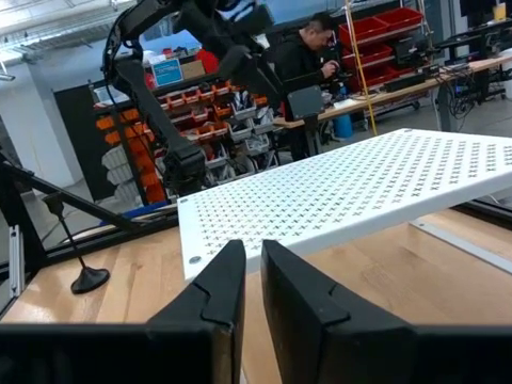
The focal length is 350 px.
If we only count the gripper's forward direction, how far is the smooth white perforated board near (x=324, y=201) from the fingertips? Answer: around 0.184 m
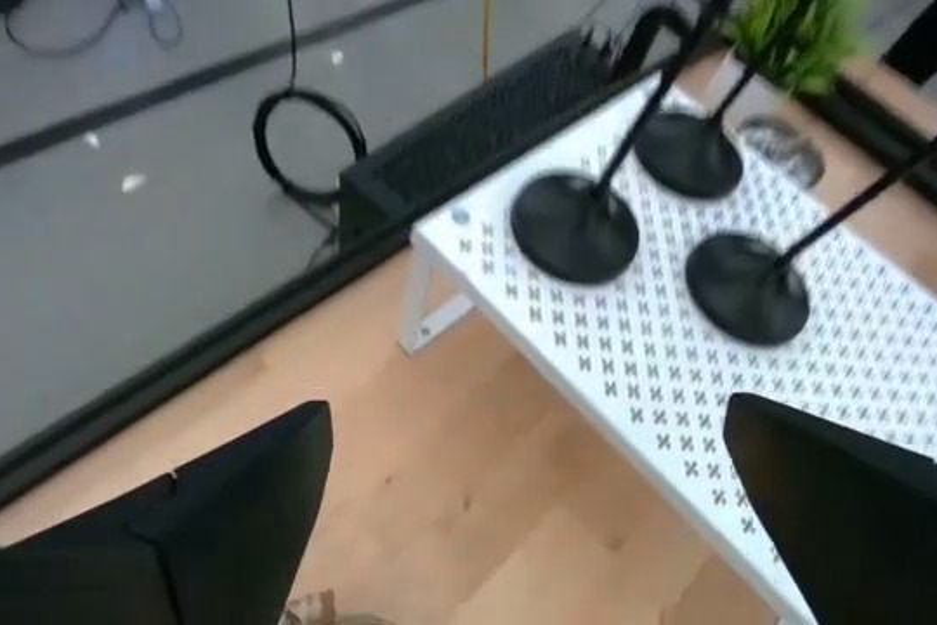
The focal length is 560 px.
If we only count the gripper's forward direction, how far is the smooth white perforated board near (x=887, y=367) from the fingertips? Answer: around 0.172 m
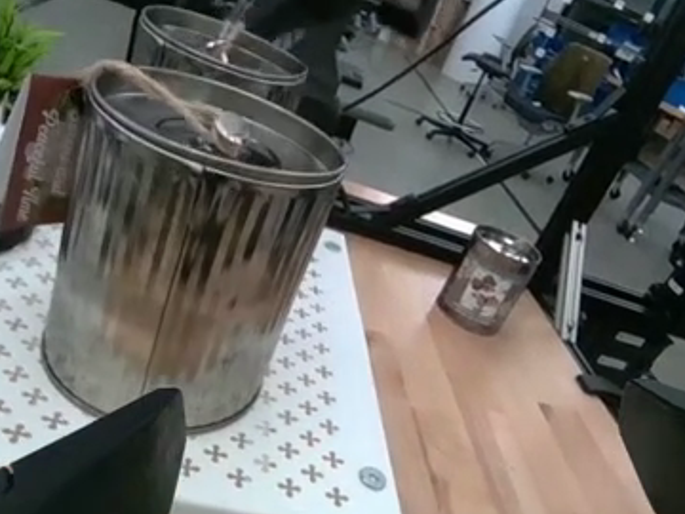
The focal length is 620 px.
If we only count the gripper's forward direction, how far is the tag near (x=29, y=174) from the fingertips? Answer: around 0.085 m
